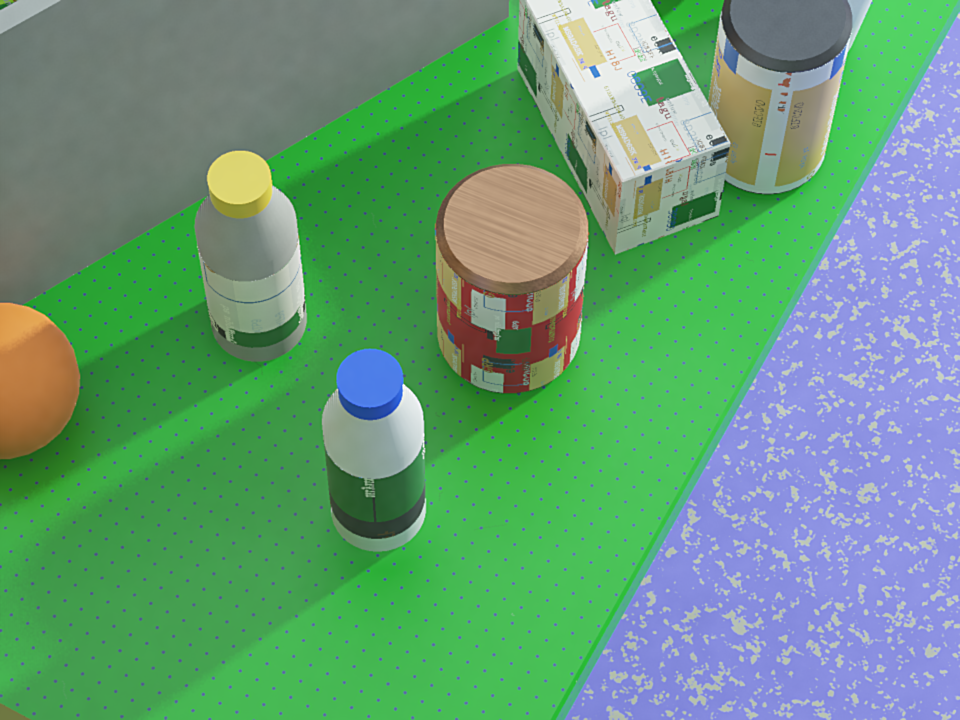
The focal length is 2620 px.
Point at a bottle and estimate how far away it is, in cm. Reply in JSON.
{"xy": [250, 260], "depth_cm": 126.9}
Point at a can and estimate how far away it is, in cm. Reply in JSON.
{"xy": [510, 277], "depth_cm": 125.2}
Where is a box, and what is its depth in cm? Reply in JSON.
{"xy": [624, 115], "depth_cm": 134.2}
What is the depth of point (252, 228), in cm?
125.8
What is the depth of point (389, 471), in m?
1.228
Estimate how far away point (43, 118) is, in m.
1.255
